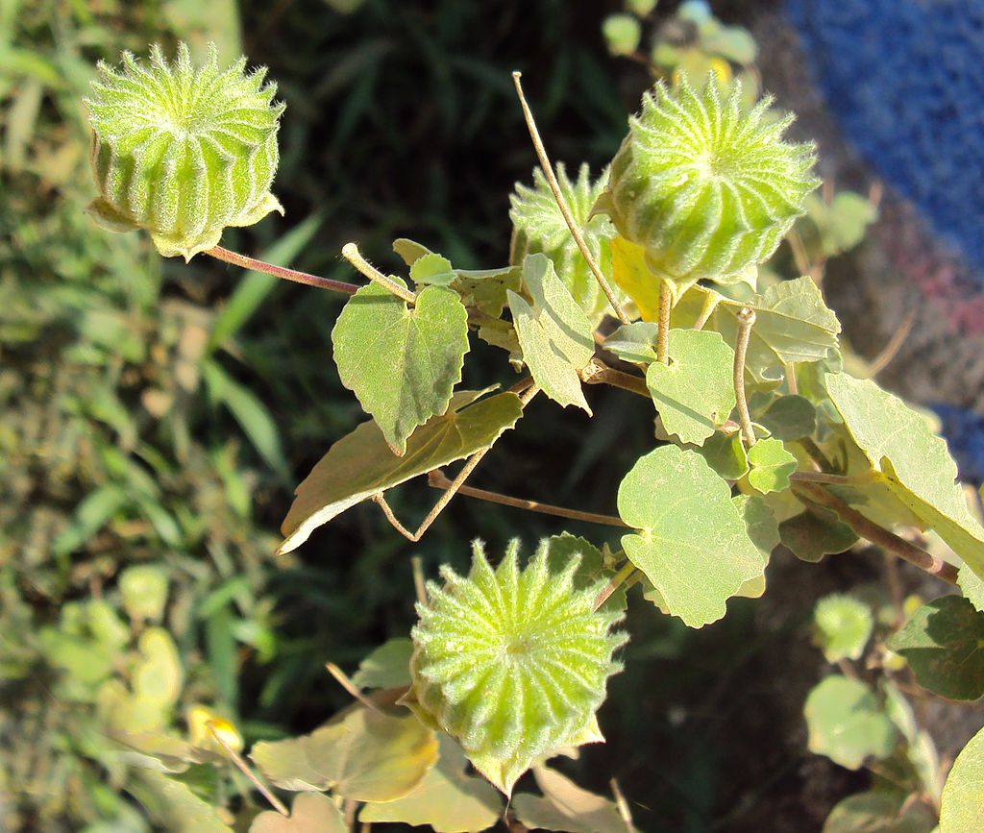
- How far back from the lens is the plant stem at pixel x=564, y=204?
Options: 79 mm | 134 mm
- 134 mm
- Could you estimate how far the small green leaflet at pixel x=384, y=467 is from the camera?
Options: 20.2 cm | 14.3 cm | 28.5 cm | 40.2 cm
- 14.3 cm
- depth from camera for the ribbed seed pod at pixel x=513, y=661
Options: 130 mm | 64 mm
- 130 mm
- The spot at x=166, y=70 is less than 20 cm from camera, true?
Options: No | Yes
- Yes
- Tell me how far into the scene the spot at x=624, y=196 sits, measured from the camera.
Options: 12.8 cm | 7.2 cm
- 12.8 cm
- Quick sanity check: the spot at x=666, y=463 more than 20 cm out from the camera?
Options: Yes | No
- No
